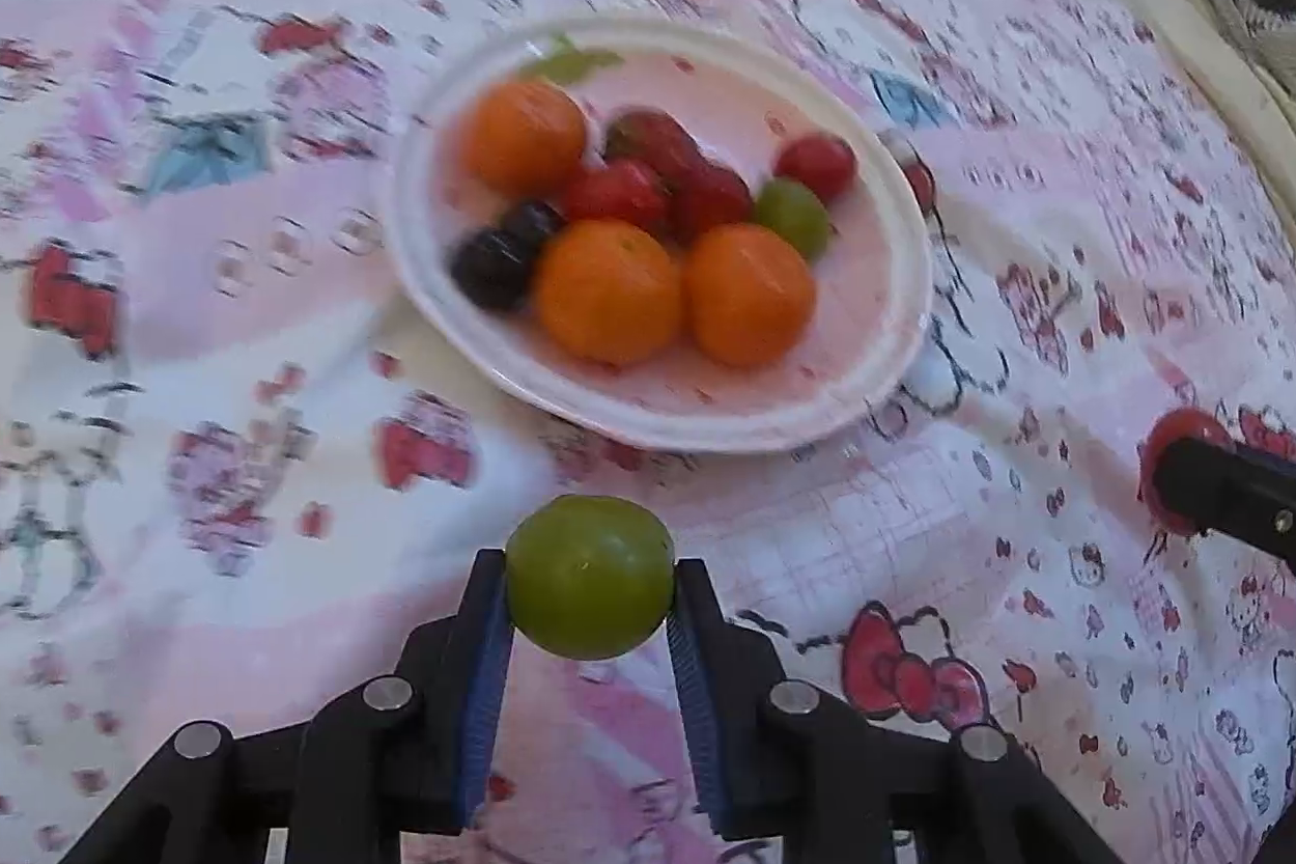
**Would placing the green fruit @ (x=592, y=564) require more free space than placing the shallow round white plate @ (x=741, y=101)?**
no

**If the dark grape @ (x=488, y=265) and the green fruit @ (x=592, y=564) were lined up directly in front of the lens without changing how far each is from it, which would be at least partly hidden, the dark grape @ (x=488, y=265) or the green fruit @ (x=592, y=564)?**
the dark grape

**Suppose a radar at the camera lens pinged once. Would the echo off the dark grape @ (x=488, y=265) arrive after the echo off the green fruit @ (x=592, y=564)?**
yes

